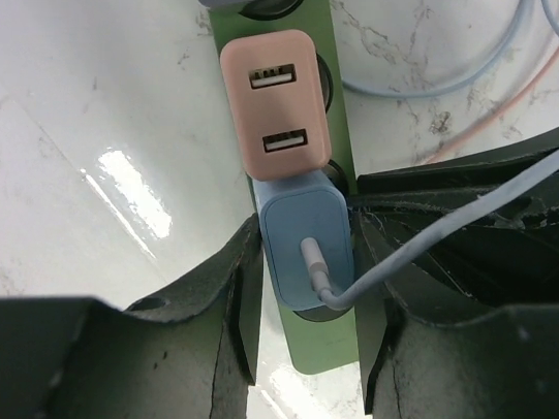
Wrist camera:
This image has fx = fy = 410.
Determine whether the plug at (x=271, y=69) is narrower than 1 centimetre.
No.
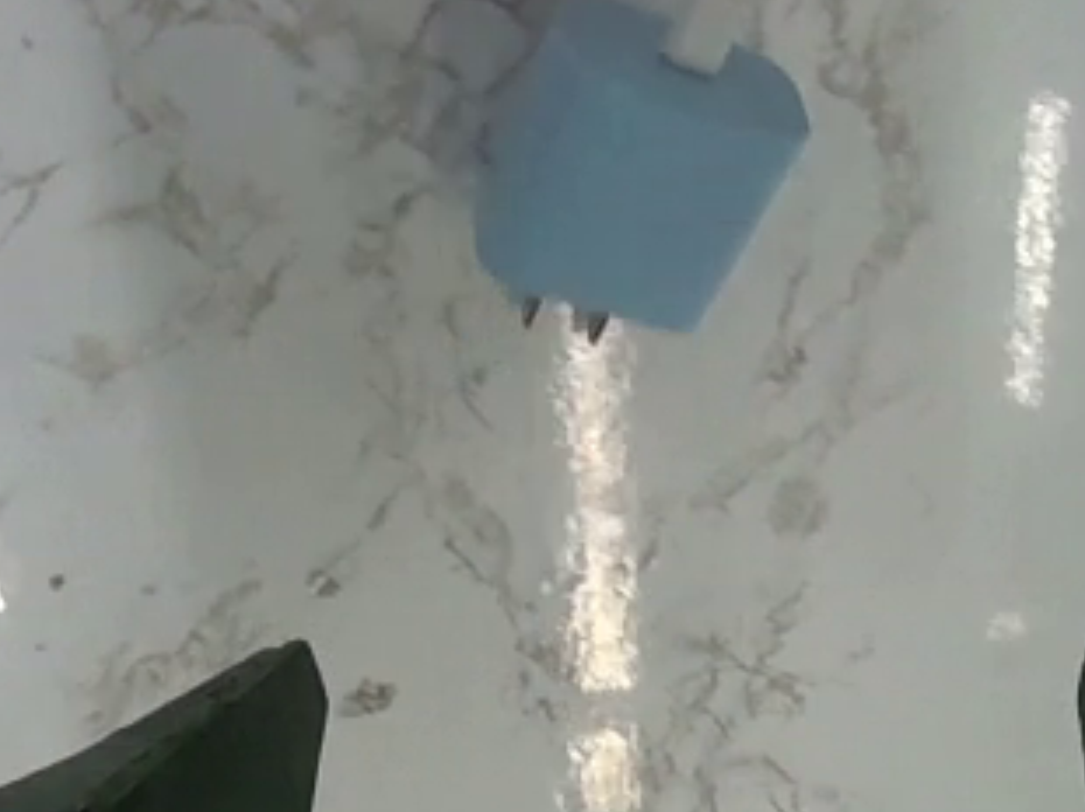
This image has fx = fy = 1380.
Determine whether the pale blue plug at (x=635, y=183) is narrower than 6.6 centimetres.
Yes.
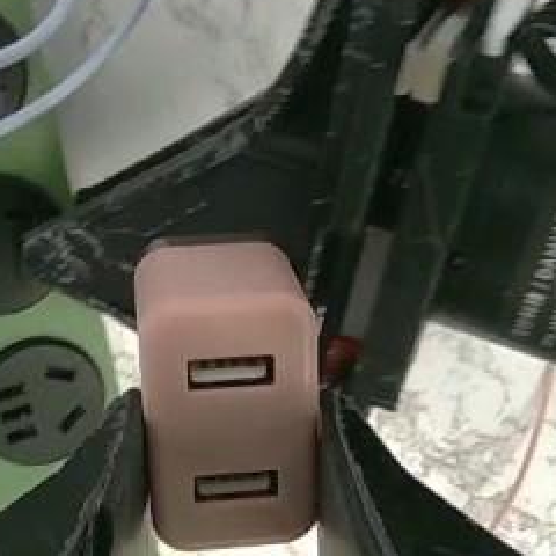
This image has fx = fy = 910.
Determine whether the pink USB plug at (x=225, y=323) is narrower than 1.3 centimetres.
No.
